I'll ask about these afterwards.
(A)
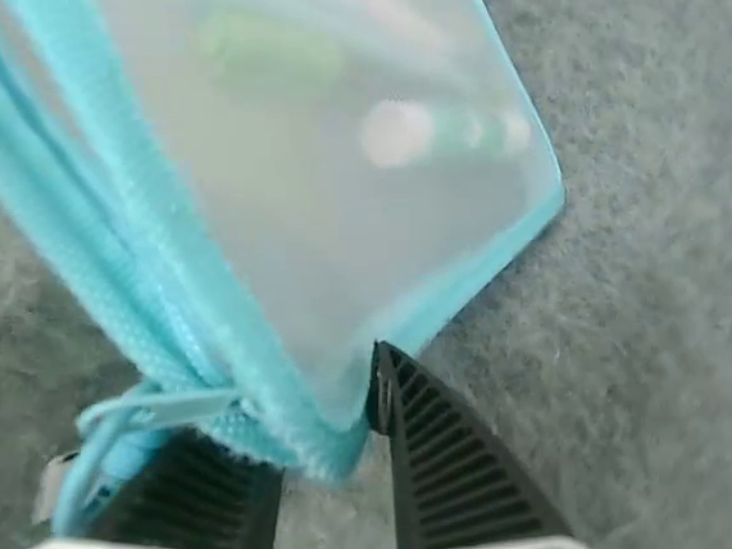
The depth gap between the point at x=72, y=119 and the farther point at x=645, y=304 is 147 mm.
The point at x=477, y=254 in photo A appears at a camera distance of 219 mm.
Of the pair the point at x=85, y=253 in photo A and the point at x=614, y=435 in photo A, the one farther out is the point at x=614, y=435 in photo A.
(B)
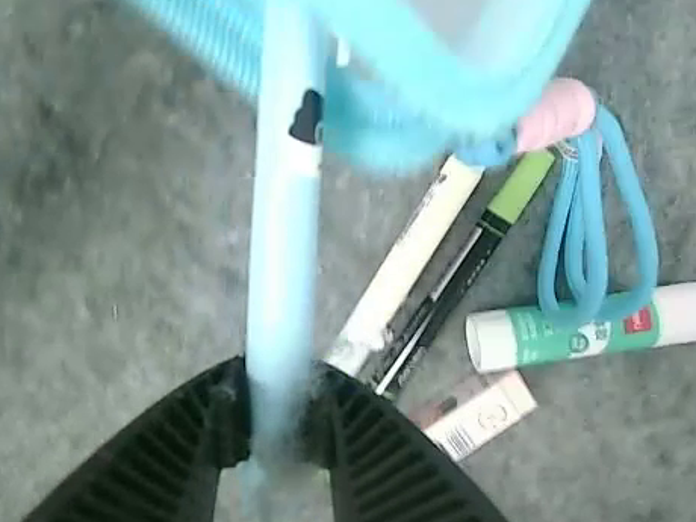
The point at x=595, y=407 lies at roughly 253 mm from the camera.
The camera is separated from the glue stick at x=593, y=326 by 230 mm.
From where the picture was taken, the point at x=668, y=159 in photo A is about 263 mm away.
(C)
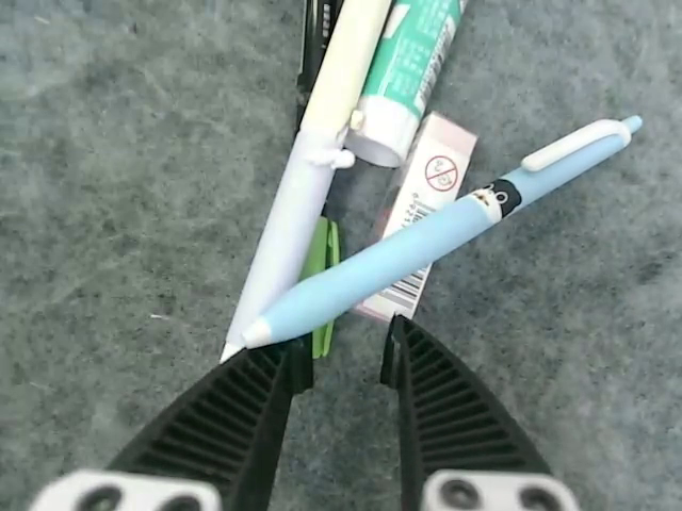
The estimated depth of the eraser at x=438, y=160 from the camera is 129 mm.
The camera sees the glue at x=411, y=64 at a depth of 127 mm.
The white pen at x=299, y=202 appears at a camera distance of 117 mm.
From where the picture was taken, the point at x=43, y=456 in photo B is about 239 mm away.
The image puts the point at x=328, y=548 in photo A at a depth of 200 mm.
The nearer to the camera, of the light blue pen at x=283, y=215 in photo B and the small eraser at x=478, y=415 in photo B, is the light blue pen.
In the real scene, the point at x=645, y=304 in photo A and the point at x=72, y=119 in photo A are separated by 224 mm, point to point.
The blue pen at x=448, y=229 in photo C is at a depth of 121 mm.
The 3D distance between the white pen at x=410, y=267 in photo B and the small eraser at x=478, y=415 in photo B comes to 57 mm.
